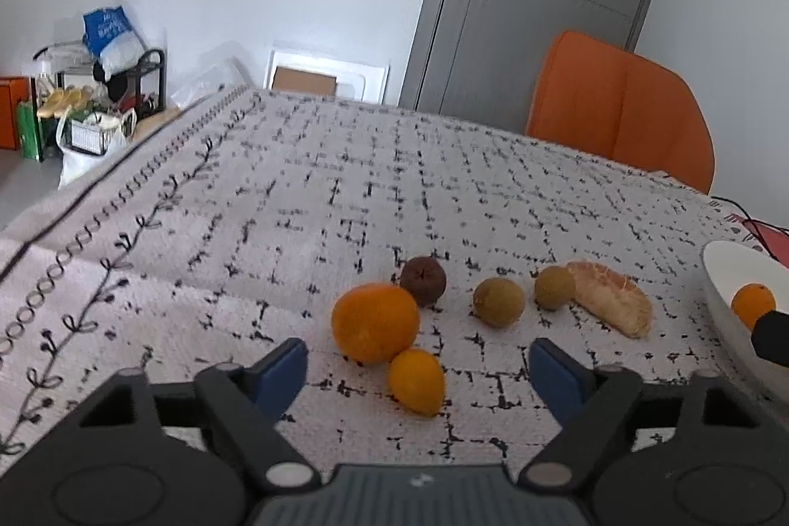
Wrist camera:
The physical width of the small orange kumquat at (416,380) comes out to 1.0 inches.
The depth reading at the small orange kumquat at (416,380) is 6.8 inches.
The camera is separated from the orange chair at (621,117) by 32.1 inches.
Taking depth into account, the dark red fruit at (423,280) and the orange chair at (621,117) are 30.1 inches apart.
